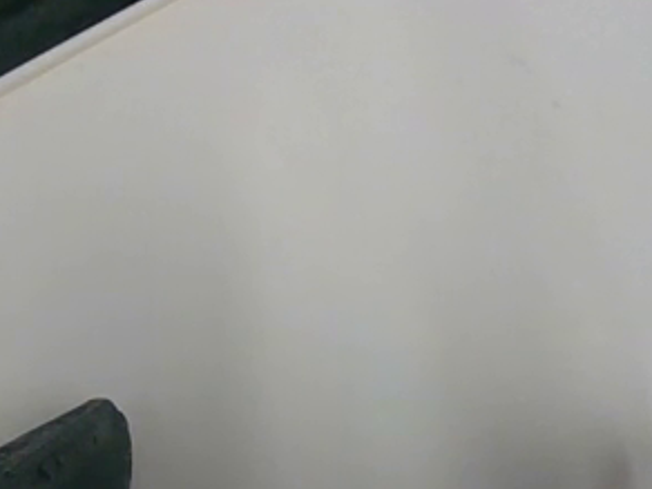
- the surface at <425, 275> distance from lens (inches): 7
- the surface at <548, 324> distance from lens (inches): 7
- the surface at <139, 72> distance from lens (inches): 8
